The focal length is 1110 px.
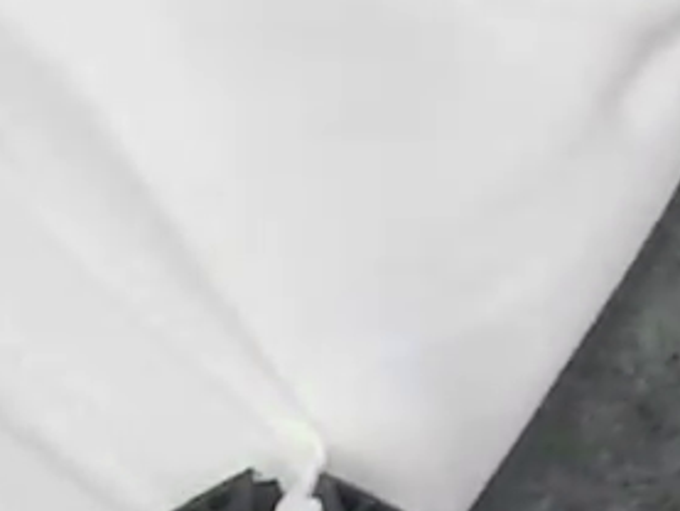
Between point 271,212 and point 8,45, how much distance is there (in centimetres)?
3.3

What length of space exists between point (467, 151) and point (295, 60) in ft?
0.070

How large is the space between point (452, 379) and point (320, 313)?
1.7 centimetres

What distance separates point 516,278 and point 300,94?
32 millimetres

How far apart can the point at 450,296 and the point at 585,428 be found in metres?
0.025

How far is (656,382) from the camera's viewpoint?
0.436 ft

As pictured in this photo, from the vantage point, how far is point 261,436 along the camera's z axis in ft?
0.427

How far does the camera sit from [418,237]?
12.6 centimetres

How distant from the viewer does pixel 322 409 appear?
0.424ft

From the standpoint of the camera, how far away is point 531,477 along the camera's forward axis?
0.136 metres

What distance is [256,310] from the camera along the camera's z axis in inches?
5.05

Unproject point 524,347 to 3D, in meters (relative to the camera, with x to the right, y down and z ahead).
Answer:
(0.021, 0.011, 0.128)

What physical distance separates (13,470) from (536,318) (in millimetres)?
64

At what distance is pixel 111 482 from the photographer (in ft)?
0.432

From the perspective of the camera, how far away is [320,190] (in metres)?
0.126

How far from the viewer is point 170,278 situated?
128mm

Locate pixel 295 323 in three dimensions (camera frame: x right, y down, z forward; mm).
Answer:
(-5, 8, 128)

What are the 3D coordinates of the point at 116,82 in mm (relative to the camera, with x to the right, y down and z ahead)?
(-24, -19, 124)
